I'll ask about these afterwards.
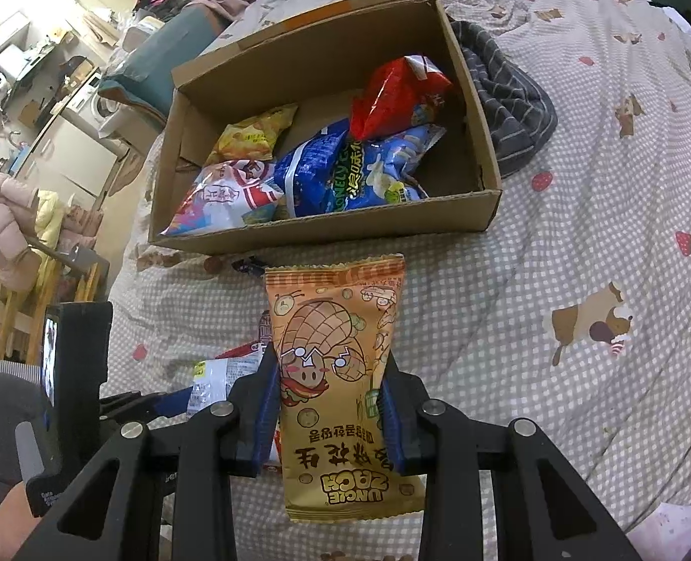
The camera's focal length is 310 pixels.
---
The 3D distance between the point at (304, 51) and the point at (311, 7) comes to 62.6 centimeters.
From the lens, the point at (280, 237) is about 23.7 centimeters away.
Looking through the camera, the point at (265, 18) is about 62.1 centimeters away.
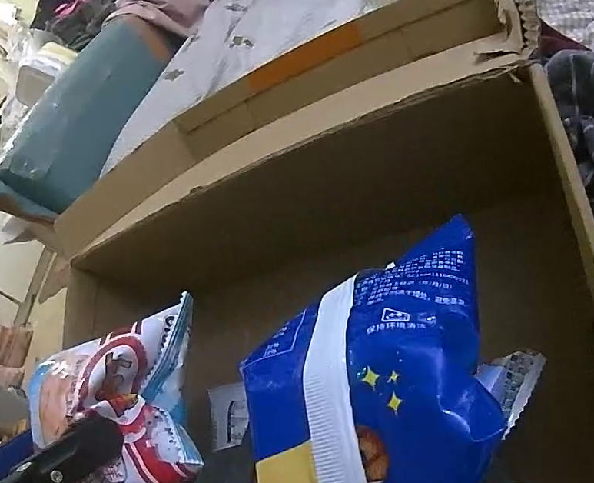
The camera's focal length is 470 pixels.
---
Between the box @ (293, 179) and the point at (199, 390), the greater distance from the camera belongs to the point at (199, 390).
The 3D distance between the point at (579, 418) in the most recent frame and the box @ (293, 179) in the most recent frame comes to 17.0 centimeters.
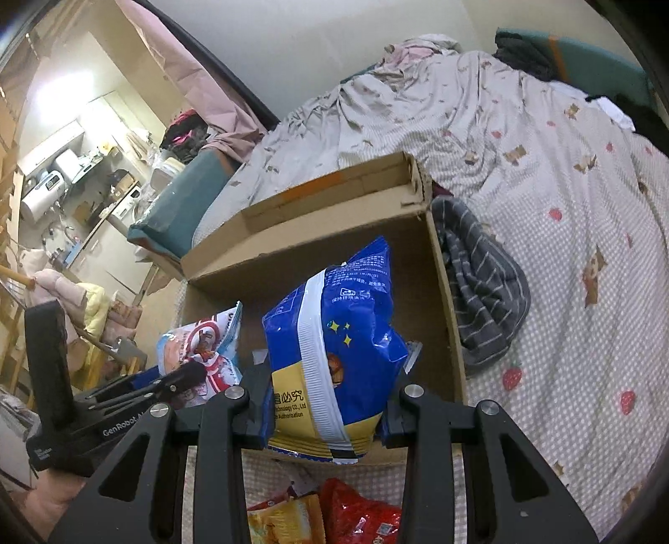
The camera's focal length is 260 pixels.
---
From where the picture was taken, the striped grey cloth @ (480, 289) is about 22.0 centimeters away.
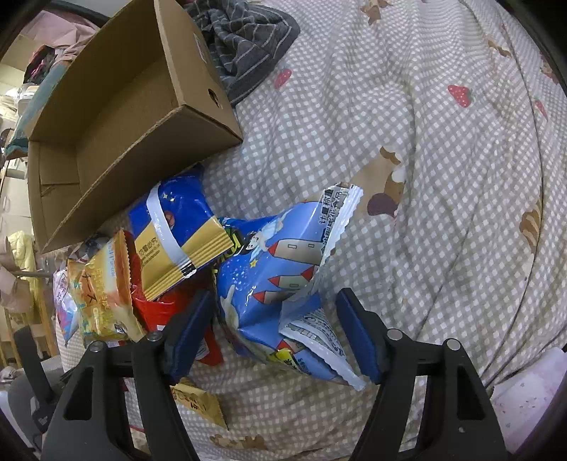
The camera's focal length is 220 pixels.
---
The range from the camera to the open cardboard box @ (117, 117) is 20.4 centimeters.
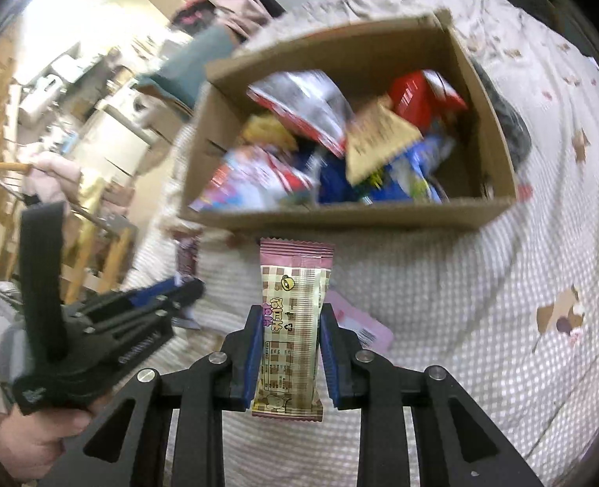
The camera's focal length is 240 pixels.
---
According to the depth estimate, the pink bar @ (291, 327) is 12.0 centimeters from the camera.
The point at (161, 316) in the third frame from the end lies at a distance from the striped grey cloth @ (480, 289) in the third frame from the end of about 206.6 centimeters.
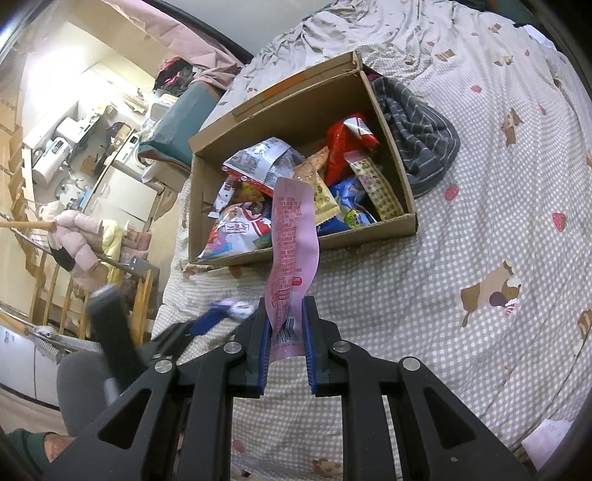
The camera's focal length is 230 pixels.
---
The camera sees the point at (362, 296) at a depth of 23.1 centimeters.
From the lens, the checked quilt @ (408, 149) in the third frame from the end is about 11.8 centimeters away.
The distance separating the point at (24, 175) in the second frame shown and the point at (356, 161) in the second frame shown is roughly 49.5 centimeters.
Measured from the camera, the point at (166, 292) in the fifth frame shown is 16.3 centimeters away.
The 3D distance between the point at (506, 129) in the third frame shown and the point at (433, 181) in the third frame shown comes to 26.0 centimeters.
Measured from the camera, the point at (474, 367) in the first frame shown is 18.2 centimeters away.
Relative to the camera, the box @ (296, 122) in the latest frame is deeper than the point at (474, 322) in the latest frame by 14.9 centimeters.
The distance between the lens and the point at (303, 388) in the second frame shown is 8.1 centimeters.
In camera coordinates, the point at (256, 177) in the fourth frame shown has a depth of 15.5 centimeters.
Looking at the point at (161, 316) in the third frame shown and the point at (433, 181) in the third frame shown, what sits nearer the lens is the point at (433, 181) in the third frame shown.
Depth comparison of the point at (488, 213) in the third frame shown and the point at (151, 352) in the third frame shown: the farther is the point at (151, 352) in the third frame shown.
